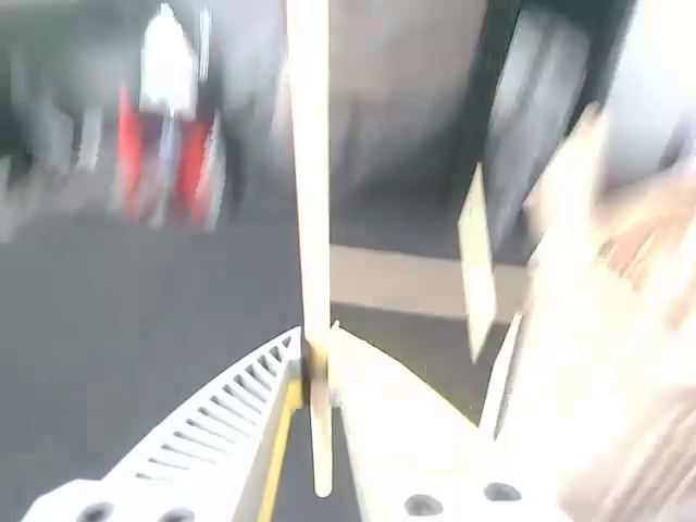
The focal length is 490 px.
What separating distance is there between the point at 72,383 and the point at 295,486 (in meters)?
0.191

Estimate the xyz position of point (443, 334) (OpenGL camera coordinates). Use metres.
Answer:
(0.083, -0.062, -0.385)

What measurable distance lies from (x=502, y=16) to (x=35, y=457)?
0.592 meters

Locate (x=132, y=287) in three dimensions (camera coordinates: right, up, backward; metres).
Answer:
(-0.185, -0.030, -0.449)

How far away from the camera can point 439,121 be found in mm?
639

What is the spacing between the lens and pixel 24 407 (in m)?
0.357

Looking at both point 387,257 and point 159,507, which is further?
point 387,257

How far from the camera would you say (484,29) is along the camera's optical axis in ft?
1.832

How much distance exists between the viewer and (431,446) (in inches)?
3.32

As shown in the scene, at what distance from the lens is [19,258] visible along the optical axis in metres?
0.493

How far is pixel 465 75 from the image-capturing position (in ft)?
1.955

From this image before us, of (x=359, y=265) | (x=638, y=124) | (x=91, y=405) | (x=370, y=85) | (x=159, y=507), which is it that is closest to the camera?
(x=159, y=507)

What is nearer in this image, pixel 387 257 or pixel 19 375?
pixel 19 375

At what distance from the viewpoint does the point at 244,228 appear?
1.668ft

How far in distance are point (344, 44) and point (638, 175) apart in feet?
4.148

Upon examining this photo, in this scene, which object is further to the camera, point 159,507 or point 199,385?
point 199,385

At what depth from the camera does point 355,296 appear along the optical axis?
42.3cm

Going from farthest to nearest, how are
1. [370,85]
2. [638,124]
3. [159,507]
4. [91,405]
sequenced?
[638,124]
[370,85]
[91,405]
[159,507]

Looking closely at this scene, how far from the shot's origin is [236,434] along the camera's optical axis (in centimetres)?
8.7

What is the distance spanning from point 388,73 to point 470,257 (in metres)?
0.275

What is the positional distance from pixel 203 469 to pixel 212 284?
37.9 centimetres

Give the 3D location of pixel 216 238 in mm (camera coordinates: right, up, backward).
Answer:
(-121, 16, -499)

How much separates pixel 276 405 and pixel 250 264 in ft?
1.220
